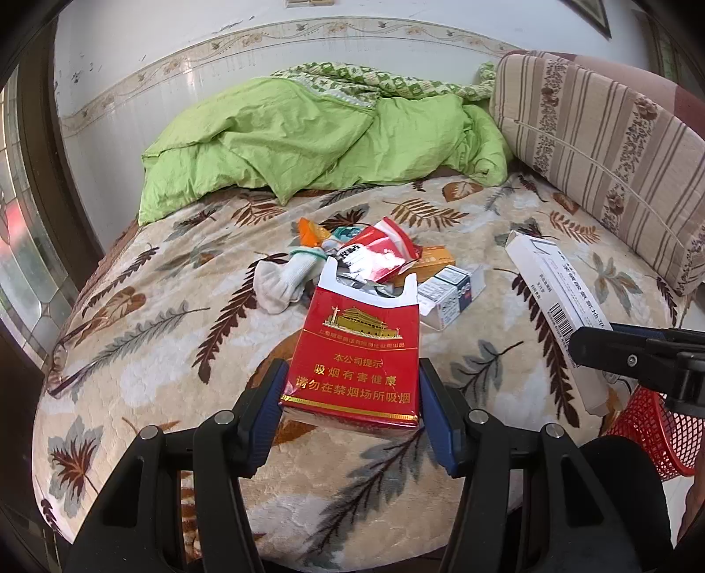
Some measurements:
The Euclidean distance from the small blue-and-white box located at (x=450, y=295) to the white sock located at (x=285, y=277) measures 17.8 cm.
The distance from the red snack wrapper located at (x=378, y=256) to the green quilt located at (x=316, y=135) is 43.8 cm.
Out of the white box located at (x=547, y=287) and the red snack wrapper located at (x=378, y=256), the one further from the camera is the red snack wrapper.
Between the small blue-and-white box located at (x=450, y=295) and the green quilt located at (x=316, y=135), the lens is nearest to the small blue-and-white box.
